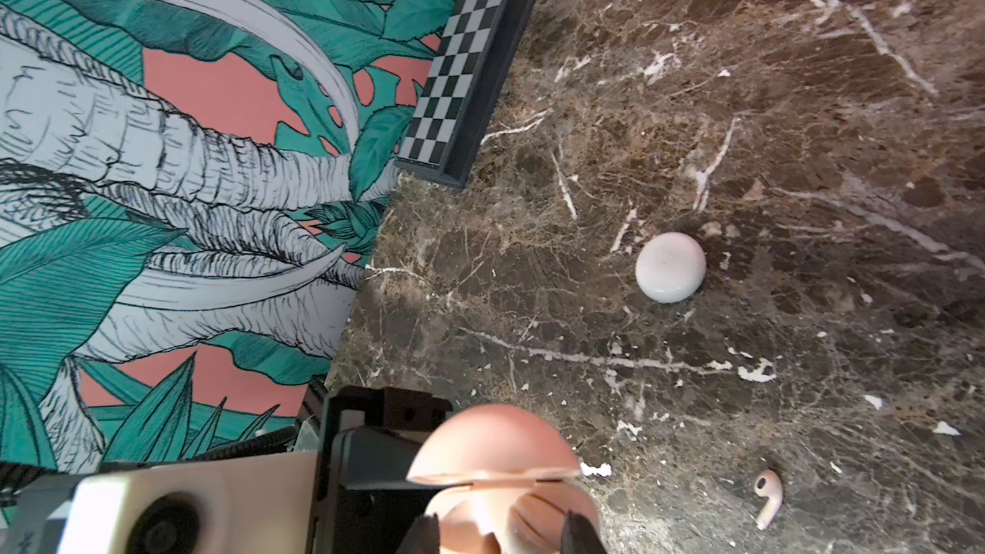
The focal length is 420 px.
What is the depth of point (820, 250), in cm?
26.1
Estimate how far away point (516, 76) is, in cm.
51.3
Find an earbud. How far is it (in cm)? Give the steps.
Position in the image: (767, 484)
Edge pixels: (767, 469), (770, 522)
Span in pixels = √((770 − 767)² + (522 − 469)²) = 53 px
Actual span ≈ 2.9 cm
Depth = focal length × actual span / span in pixels = 420 × 2.9 / 53 = 23.0 cm
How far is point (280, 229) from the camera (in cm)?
61.7
